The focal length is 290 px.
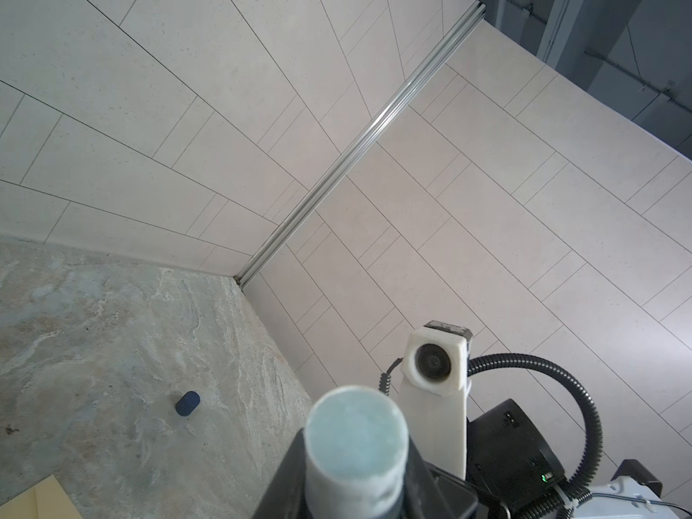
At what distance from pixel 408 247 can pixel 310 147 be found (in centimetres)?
34.4

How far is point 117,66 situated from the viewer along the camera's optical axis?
0.42m

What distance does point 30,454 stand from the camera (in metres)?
0.28

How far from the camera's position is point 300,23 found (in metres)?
0.53

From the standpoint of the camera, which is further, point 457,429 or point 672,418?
point 672,418

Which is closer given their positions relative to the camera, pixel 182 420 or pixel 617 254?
pixel 182 420

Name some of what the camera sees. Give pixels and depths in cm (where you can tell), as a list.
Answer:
- table (80, 315): 43.1 cm
- envelope (36, 501)
- blue cap (187, 402): 43.0 cm
- glue stick (357, 431): 6.6 cm

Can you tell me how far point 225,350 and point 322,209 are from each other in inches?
17.49

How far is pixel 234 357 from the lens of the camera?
611 millimetres

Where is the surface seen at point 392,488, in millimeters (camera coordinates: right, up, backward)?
(11, -48, -63)

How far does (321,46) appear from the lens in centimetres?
58.6

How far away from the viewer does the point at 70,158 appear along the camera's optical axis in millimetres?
447

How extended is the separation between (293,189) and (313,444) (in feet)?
2.56

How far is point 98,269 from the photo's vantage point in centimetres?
51.4

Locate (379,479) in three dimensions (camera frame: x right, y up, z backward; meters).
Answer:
(0.007, -0.044, -0.060)

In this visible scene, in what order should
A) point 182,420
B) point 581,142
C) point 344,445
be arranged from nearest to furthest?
point 344,445 → point 182,420 → point 581,142

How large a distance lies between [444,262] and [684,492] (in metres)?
0.59

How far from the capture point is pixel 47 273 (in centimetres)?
43.9
